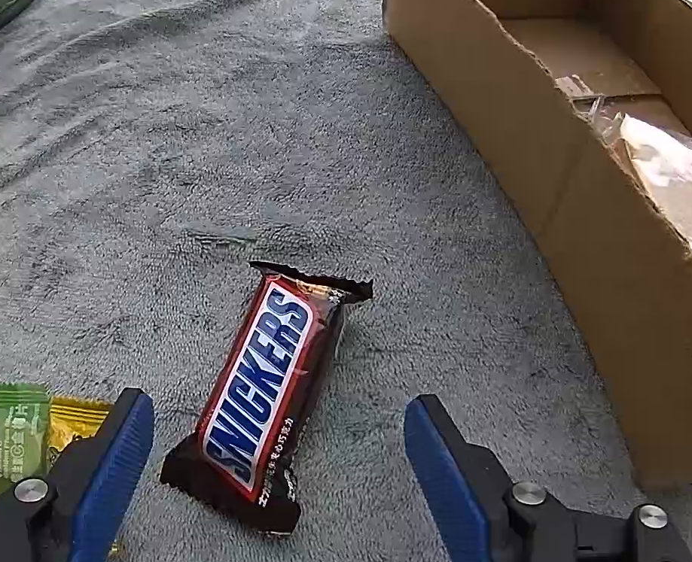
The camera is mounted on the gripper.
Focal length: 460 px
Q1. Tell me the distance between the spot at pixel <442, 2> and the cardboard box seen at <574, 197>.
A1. about 3.5 in

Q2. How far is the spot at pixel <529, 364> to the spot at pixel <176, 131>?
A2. about 6.5 in

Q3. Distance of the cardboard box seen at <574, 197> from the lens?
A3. about 5.0 in

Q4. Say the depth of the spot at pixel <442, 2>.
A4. about 6.0 in

